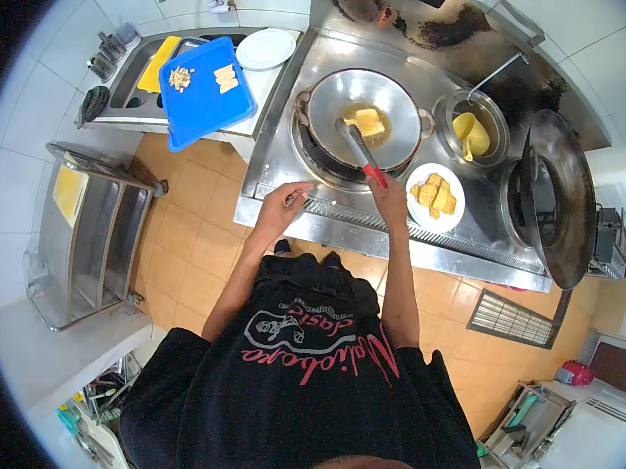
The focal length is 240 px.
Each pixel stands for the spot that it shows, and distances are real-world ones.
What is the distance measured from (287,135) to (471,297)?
168.0 centimetres

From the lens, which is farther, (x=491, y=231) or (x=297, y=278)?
(x=491, y=231)

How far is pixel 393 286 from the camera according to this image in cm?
42.2

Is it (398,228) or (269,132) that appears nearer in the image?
(398,228)

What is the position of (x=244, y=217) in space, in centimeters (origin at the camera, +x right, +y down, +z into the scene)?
(-18.8, -4.6, 64.0)

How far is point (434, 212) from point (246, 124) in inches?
26.40

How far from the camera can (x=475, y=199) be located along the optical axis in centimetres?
74.4

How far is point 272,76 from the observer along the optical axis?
2.313 ft

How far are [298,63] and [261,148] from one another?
32.7cm

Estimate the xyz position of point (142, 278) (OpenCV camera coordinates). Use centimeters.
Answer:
(-121.8, 30.3, 136.7)

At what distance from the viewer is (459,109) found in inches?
28.19

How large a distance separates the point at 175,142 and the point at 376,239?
0.728 metres

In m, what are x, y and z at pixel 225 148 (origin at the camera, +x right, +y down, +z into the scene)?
(-0.569, -0.545, 1.402)

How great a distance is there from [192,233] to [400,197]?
131.6 centimetres

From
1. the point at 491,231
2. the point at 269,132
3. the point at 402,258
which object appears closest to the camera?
the point at 402,258

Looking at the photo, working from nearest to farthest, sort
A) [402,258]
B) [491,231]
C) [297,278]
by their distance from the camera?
1. [402,258]
2. [297,278]
3. [491,231]

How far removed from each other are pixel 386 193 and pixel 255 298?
32.0 centimetres

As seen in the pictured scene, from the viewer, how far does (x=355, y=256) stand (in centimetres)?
137.7

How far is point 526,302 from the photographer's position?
1443 mm

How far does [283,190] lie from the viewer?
0.453 m

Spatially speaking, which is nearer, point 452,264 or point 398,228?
point 398,228

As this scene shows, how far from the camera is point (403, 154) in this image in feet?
2.025

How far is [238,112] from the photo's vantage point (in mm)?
701
